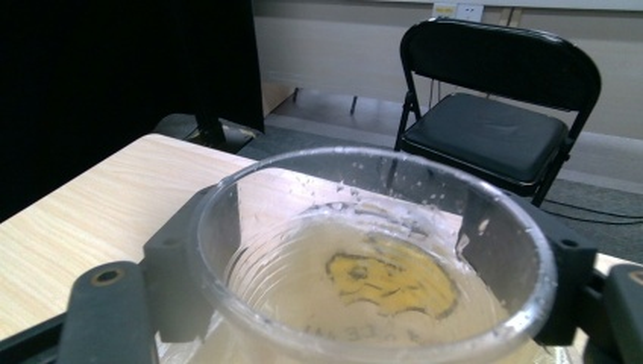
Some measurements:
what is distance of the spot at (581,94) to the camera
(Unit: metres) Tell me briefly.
Its depth is about 0.688 metres.
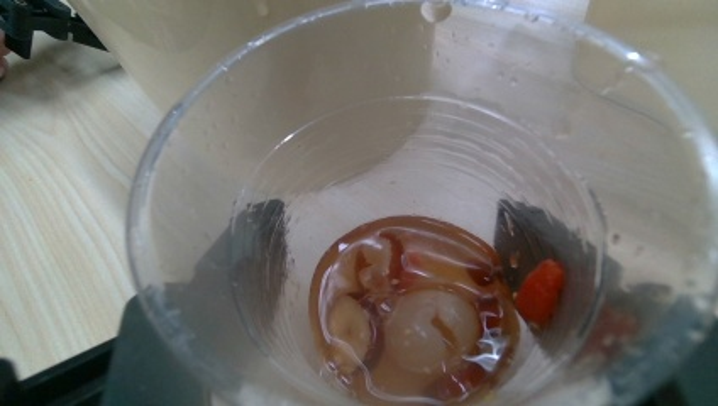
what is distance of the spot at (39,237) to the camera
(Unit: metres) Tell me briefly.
Its depth is about 0.183 metres.
